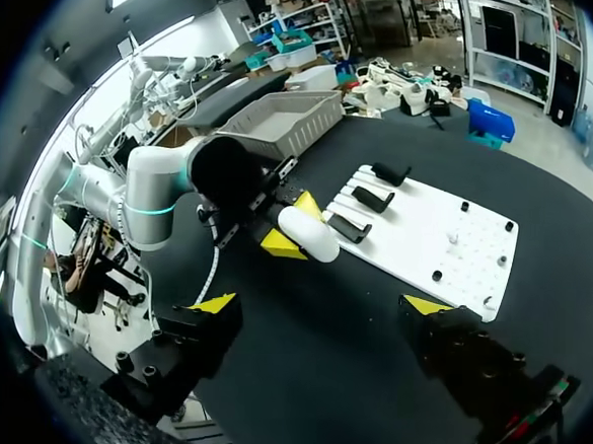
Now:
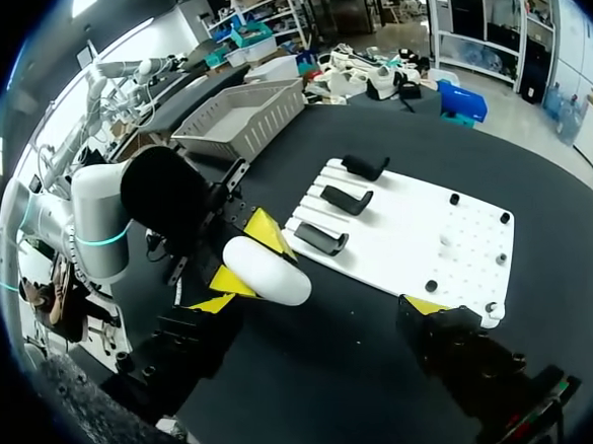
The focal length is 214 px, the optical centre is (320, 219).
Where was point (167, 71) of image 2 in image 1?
[211, 70]
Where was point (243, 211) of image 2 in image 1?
[293, 192]
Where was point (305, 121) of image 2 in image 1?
[342, 130]
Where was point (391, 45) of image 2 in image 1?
[428, 59]
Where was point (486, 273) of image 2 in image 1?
[486, 272]
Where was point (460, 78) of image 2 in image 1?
[492, 97]
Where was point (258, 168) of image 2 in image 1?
[299, 168]
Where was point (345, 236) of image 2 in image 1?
[369, 226]
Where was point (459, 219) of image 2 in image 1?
[468, 224]
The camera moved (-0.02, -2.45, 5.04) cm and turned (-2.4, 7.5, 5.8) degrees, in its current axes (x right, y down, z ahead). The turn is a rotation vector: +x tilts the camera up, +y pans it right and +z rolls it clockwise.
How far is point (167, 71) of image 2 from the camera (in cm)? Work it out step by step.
Same point in image 1: (211, 70)
Lens distortion: too large to triangulate
Estimated depth ≈ 84.3 cm
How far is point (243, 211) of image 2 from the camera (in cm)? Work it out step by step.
Same point in image 1: (293, 192)
Lens distortion: small
Without the rotation = (293, 192) rotated by (2.4, -7.5, -5.8) degrees = (261, 186)
Shift in y = 186 - 211 = -25 px
Pixels from centre = 186 - 219 = -33 px
Depth = (focal length * move down - pixels from centre * move ahead) / shift = (214 * (-2.45) - (-33) * 5.04) / (-25) = (-524.3 - (-166.32)) / (-25) = -357.98 / (-25) = 14.3 cm
